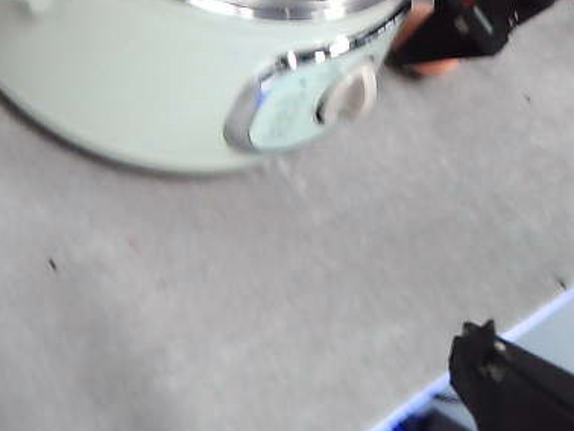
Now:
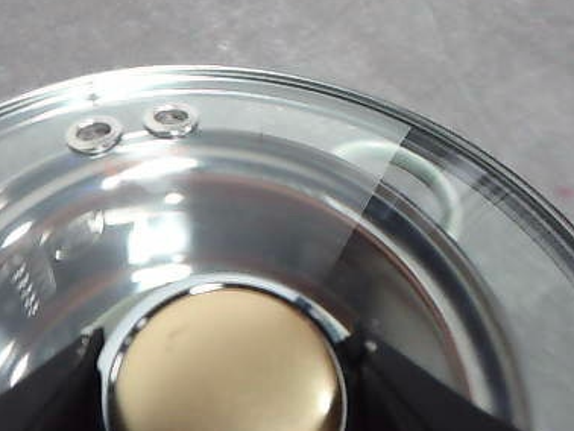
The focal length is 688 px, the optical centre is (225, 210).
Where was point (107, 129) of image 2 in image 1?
out of view
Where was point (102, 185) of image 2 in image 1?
out of view
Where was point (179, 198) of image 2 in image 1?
out of view
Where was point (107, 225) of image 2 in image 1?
out of view
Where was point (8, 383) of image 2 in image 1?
out of view
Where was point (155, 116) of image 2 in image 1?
out of view
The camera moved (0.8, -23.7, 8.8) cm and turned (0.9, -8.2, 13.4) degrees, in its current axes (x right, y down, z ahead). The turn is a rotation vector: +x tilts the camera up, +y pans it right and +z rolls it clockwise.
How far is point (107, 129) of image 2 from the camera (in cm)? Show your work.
In image 1: out of view, so can't triangulate
Estimated depth ≈ 18.1 cm
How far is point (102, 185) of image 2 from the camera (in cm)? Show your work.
In image 1: out of view, so can't triangulate
Estimated depth ≈ 17.6 cm
